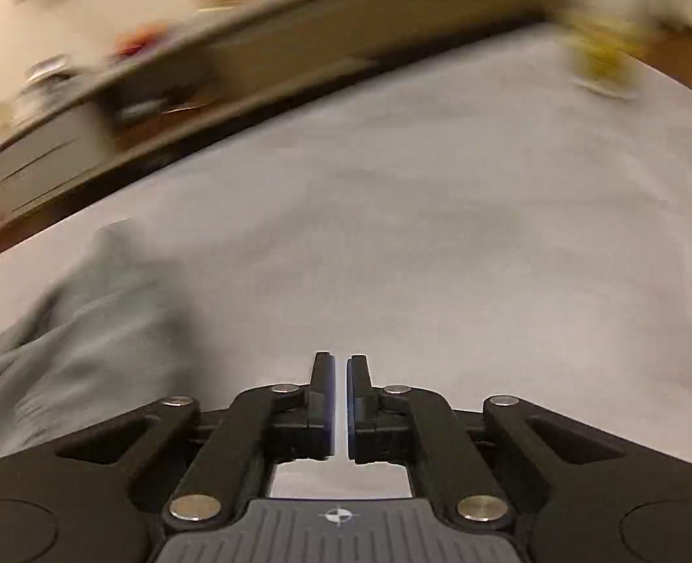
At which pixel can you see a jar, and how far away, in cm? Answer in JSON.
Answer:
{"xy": [605, 56], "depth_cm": 33.8}

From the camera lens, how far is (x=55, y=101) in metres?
1.422

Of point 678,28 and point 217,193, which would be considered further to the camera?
point 678,28

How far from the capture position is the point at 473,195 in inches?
11.97

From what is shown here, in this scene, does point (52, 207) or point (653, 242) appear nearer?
point (653, 242)

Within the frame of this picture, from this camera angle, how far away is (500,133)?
0.344m

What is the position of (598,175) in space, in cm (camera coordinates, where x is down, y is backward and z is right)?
(-6.6, -27.7, 16.1)

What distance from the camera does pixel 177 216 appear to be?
412 millimetres

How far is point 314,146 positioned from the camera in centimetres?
41.7

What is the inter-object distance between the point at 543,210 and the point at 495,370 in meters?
0.113

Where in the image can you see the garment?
(19,375)

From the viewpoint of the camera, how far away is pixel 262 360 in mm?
265

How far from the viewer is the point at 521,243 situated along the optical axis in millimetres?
262

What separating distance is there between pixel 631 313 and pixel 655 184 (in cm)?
10.3

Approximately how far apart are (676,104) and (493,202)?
187 mm

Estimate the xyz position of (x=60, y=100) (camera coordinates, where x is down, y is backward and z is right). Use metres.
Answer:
(-0.622, -1.415, -1.000)

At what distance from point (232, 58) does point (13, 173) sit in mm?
939

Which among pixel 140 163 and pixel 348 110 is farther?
pixel 140 163

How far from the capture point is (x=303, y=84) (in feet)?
4.716
